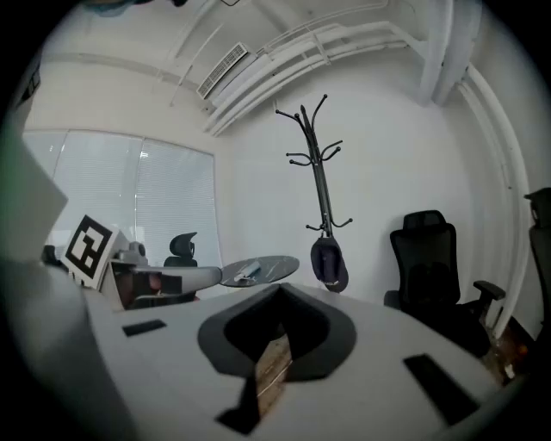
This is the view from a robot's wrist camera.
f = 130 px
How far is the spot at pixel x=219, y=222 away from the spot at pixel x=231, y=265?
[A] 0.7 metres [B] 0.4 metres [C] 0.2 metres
A
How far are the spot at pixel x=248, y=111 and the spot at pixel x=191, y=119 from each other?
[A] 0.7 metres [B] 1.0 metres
B
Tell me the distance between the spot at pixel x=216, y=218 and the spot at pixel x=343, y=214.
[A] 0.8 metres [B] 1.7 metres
B
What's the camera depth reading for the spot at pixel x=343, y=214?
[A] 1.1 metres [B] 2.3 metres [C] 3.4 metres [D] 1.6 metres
A
